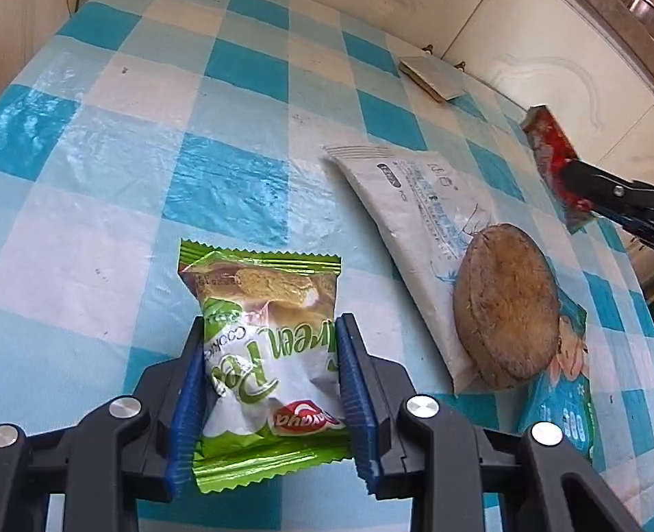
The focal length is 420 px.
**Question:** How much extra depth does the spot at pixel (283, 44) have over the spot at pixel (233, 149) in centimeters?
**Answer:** The spot at pixel (283, 44) is farther by 9.0 cm.

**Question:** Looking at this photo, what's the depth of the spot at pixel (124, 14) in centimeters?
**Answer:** 22.4 cm or so.

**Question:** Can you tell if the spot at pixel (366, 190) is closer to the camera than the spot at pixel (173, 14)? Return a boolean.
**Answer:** True

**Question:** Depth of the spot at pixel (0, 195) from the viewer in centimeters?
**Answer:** The spot at pixel (0, 195) sits about 12.5 cm away.

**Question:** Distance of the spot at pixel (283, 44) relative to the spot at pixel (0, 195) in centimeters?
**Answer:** Just about 23.9 cm.

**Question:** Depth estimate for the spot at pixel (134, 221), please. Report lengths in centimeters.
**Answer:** Around 15.2 cm.

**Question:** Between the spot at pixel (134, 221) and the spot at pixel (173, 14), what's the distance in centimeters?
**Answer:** It comes to 19.3 cm.

